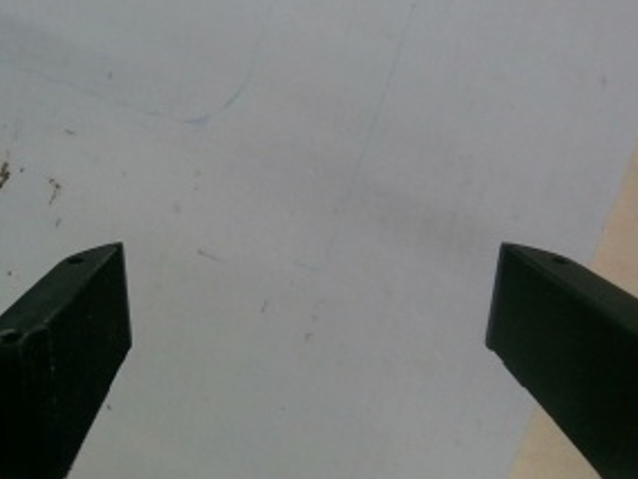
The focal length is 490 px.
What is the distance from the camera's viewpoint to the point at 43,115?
0.261m

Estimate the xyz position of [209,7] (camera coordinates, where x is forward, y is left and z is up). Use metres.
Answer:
(0.262, 0.060, 0.127)

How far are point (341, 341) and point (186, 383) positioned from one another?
0.086m

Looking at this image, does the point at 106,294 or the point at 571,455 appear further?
the point at 571,455

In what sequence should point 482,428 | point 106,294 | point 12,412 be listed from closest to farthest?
point 12,412
point 106,294
point 482,428

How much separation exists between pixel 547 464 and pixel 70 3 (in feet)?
1.186

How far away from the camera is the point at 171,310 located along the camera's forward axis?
257mm

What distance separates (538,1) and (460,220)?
0.117 m

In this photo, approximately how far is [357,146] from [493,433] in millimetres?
160

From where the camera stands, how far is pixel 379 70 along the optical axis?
25.9 cm

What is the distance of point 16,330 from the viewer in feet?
0.205

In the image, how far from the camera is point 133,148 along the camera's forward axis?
260 mm

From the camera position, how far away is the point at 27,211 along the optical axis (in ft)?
0.852

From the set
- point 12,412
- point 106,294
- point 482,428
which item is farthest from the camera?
point 482,428

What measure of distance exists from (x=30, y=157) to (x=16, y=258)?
0.058 meters

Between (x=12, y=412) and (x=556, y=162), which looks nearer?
(x=12, y=412)

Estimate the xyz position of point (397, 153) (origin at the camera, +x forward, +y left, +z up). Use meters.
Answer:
(0.257, -0.039, 0.044)

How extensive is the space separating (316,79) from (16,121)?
173mm

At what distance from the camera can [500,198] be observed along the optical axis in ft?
0.840

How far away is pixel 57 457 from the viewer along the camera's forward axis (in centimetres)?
6.7

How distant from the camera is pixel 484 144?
0.842 ft

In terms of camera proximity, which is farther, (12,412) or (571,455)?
(571,455)

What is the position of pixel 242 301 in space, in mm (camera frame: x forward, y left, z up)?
(256, 41, -33)
